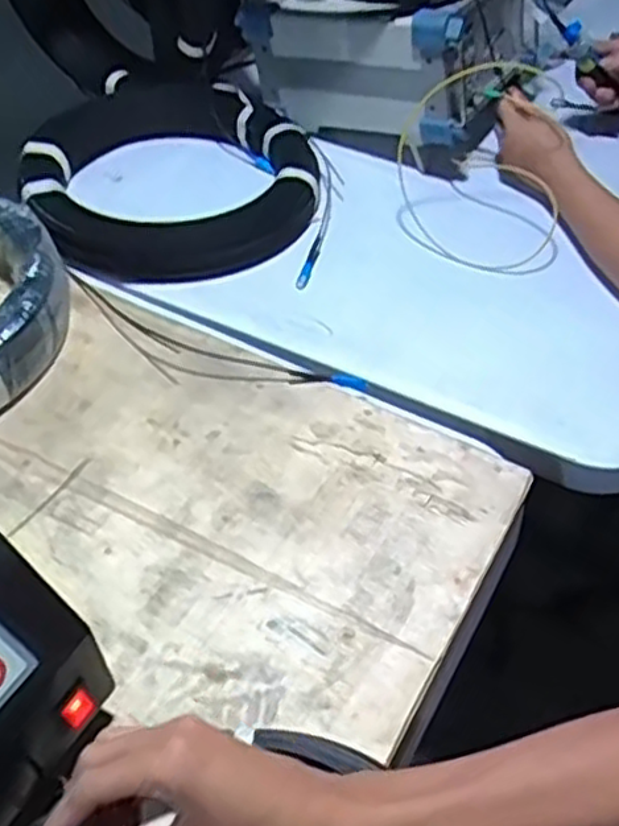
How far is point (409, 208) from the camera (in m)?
0.90
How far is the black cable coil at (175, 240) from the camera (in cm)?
99.0
